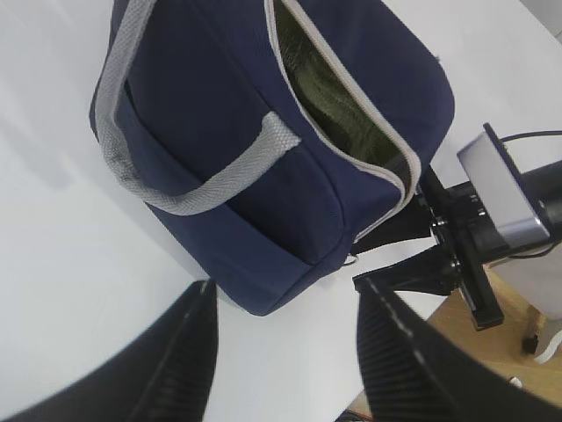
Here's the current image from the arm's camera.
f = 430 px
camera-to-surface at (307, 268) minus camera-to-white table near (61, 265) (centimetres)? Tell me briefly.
-10.0cm.

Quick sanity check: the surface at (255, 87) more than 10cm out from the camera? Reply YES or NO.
YES

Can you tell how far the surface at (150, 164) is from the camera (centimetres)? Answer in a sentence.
The camera is 27.4cm from the surface at (150, 164).

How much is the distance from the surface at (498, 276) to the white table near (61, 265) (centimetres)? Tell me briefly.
Looks like 147.8cm.

